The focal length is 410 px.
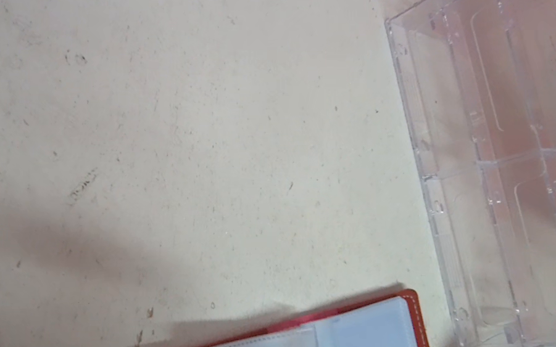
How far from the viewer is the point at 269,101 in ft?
0.665

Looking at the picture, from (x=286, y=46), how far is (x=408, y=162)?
0.103 m

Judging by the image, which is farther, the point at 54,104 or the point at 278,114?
the point at 278,114

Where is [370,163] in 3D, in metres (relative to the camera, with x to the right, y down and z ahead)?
(0.049, -0.004, 0.242)

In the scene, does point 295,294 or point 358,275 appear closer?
point 295,294

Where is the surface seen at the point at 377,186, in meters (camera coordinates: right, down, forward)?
(0.052, 0.008, 0.240)

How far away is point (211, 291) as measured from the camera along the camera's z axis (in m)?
0.154

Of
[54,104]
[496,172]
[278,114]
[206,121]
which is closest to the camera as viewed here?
[54,104]

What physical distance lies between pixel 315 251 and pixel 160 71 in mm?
101

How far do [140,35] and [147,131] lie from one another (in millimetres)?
38

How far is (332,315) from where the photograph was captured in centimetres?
18.3

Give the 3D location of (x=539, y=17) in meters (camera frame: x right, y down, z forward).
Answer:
(0.154, -0.086, 0.290)

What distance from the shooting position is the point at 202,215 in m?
0.160

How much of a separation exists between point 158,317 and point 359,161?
0.140 meters

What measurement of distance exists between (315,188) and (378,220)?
48mm

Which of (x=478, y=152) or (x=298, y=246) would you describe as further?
(x=478, y=152)

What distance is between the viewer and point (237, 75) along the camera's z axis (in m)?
0.194

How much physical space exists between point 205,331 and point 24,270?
6.6 centimetres

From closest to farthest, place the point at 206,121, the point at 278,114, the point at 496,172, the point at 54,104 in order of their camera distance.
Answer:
the point at 54,104 → the point at 206,121 → the point at 278,114 → the point at 496,172

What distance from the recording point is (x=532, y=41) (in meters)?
0.288

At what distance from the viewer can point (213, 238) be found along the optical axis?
16.1cm

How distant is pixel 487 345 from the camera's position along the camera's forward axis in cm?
25.6

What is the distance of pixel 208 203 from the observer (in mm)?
164
